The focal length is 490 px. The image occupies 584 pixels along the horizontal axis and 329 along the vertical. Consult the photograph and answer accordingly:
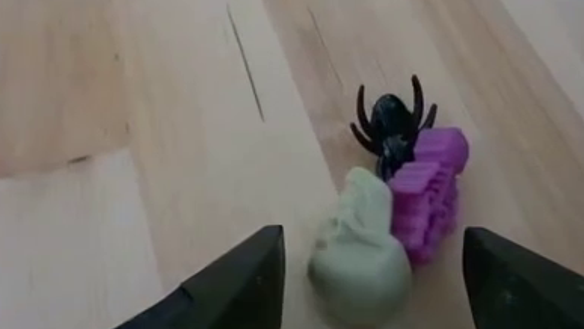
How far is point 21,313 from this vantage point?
0.110m

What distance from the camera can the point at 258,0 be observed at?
0.488 feet

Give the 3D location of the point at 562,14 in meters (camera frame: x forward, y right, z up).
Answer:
(0.152, 0.088, 0.049)

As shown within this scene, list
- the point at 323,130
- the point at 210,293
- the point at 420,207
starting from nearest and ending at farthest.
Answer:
the point at 210,293, the point at 420,207, the point at 323,130

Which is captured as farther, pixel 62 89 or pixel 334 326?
pixel 62 89

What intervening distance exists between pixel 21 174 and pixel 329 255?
0.254ft

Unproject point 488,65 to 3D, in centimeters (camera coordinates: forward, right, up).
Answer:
(14.2, 5.9, 3.0)

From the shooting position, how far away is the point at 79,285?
0.113m

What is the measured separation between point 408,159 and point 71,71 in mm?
92

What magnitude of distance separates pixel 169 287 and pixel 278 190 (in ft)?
0.111

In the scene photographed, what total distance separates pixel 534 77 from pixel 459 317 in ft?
0.250

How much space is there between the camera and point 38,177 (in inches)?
4.84

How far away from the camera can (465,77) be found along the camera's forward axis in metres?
0.140

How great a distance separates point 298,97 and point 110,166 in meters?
0.051

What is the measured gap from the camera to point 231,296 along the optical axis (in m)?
0.072

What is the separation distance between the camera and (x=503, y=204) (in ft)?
0.406

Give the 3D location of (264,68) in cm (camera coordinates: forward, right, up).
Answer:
(13.8, -0.7, 2.7)

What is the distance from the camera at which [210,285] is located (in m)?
0.076

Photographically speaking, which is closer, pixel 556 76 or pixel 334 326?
pixel 334 326

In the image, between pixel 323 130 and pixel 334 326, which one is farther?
pixel 323 130

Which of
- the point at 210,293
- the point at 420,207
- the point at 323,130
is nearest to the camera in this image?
the point at 210,293

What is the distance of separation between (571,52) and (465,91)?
4.0 centimetres

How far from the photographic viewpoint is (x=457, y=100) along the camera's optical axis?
0.448ft
